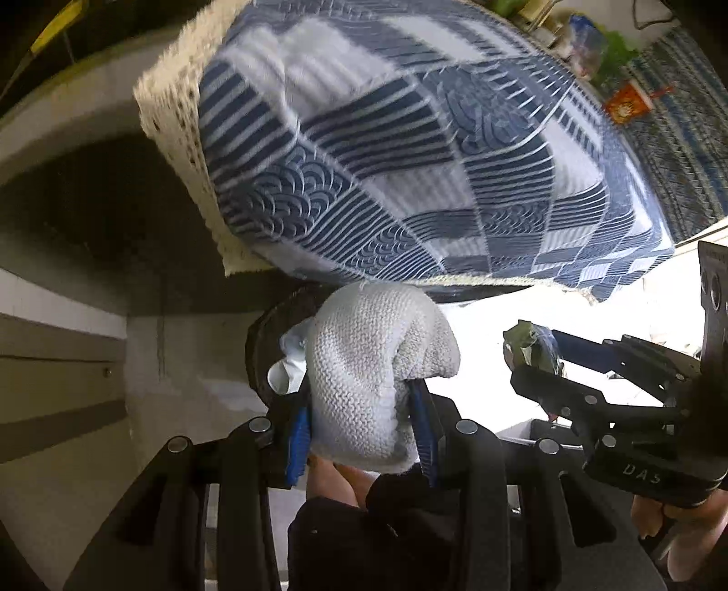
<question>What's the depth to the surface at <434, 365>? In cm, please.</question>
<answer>10.3 cm</answer>
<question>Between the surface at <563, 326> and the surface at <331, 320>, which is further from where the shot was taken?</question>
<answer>the surface at <563, 326></answer>
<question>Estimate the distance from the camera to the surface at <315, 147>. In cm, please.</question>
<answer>14.5 cm</answer>
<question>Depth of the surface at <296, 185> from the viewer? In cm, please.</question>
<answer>15.6 cm</answer>
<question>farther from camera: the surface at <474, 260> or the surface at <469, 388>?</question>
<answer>the surface at <469, 388></answer>
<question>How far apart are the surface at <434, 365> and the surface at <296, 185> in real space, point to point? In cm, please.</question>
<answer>12.9 cm</answer>
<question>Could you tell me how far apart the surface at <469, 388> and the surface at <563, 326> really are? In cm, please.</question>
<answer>76.7 cm</answer>
